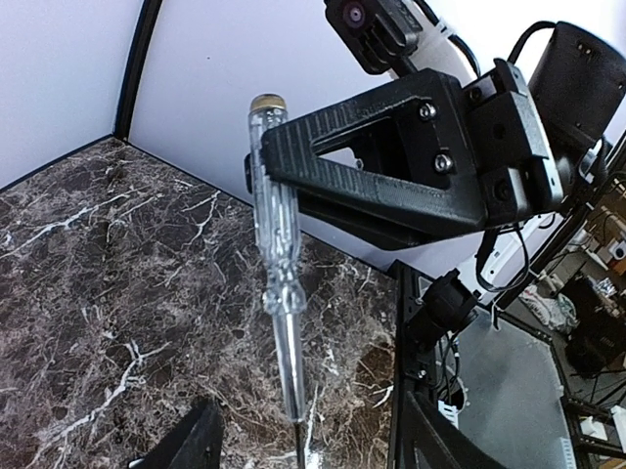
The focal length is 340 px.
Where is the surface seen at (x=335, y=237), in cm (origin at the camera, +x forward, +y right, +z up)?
(74.5, 6.7, -0.4)

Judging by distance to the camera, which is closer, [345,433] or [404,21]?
[404,21]

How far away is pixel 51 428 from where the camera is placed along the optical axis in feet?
0.744

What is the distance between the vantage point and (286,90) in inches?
24.18

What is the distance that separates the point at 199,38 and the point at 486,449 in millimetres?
931

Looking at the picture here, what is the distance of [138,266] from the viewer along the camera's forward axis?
436 millimetres

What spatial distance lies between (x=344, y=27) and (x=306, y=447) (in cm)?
40.1

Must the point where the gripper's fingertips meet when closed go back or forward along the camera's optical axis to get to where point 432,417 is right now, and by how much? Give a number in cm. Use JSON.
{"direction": "back", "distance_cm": 2.0}

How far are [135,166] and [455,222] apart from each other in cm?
64.7

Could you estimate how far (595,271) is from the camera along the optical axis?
8.800ft

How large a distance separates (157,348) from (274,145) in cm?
34.5

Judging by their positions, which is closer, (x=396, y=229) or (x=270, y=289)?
(x=270, y=289)

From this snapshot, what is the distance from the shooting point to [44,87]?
1.387ft

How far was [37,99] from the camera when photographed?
0.420m

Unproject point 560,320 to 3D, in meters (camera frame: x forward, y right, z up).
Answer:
(2.596, 2.552, -0.848)

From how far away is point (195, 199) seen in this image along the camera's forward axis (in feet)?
2.000

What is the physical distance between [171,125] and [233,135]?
15.8 cm

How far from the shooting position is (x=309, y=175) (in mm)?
103

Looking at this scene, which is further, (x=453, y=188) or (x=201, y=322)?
(x=201, y=322)

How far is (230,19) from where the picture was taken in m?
0.562

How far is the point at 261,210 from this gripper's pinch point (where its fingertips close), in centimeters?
6.6

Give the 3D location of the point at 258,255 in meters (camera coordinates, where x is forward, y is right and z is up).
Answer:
(0.566, -0.078, -0.033)

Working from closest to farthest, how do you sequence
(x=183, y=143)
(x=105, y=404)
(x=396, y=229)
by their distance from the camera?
1. (x=396, y=229)
2. (x=105, y=404)
3. (x=183, y=143)

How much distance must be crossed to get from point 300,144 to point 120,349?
0.351 m

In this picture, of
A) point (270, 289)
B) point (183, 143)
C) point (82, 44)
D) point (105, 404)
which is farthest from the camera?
point (183, 143)

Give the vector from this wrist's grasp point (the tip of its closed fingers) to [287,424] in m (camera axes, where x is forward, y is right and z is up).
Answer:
(0.260, -0.023, -0.168)

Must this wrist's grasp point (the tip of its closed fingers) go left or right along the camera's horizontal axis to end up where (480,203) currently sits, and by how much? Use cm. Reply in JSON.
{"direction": "right", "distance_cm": 6.3}
